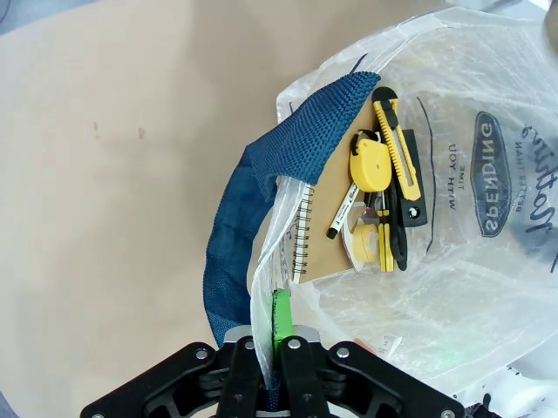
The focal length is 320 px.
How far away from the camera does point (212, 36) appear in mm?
329

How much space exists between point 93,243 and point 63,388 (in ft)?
0.826

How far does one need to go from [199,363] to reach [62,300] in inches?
13.86

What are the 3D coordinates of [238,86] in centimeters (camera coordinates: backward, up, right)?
(-34.5, 14.8, -4.7)

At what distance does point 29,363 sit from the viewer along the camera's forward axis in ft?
1.065

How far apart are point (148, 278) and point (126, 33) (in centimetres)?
29.9

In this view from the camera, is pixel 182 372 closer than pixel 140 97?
Yes

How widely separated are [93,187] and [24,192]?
10.2 centimetres

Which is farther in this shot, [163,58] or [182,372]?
[163,58]

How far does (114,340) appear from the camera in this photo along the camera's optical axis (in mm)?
352

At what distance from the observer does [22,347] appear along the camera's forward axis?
32.0cm

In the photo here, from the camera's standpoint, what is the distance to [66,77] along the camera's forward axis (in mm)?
294

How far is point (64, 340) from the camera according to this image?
335mm

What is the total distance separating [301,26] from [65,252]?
406 mm

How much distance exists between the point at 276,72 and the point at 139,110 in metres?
0.168

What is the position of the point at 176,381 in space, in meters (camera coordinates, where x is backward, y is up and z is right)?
(-0.085, -0.052, -0.032)

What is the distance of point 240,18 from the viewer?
1.089 feet

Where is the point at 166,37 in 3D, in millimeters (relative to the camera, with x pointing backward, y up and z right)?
(-316, 209, -133)

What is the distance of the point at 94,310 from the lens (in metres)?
0.341

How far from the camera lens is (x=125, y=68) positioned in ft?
1.022
